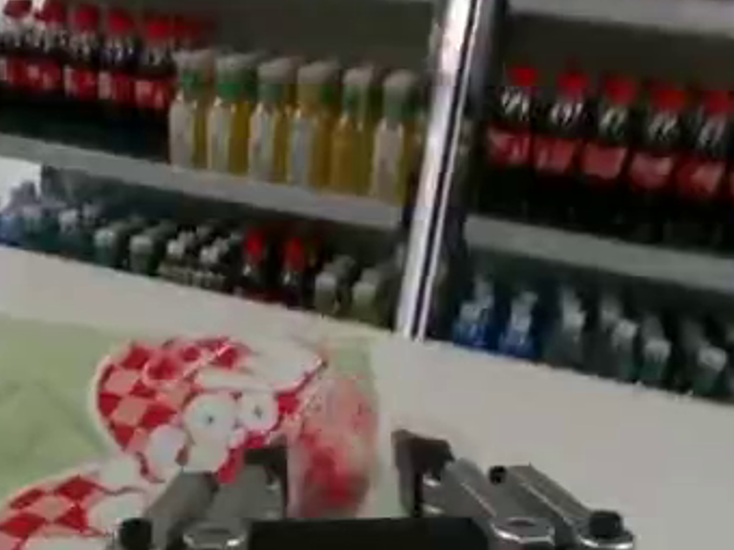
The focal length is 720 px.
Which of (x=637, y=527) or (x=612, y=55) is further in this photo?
(x=612, y=55)

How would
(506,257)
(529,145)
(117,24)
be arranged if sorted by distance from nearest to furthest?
(529,145) < (117,24) < (506,257)

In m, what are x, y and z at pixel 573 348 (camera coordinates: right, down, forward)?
(0.326, 0.118, 1.151)

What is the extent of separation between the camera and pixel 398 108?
1.157 m

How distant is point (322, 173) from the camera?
1.212m

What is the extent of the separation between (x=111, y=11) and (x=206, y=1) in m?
0.241

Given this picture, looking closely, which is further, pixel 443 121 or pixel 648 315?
pixel 648 315

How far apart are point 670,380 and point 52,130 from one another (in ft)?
3.761

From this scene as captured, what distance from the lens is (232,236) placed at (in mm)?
1394

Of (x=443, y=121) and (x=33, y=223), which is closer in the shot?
(x=443, y=121)

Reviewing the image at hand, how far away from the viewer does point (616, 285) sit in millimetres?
1342

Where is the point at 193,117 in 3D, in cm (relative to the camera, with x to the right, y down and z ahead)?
(-29.9, -26.8, 122.3)

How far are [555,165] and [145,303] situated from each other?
807mm

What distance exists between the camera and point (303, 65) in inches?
49.37

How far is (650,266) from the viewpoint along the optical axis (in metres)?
1.098

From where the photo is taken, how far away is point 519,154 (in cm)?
112.7

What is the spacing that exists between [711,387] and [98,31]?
3.866ft

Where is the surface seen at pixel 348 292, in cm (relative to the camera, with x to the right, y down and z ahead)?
(-3.4, 3.1, 125.5)

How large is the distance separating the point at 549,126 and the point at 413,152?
0.224 metres

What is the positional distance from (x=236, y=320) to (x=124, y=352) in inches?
6.48

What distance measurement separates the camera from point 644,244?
3.588 feet

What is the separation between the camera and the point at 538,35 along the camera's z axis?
1328 mm

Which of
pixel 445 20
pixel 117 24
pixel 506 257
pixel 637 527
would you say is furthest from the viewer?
pixel 506 257
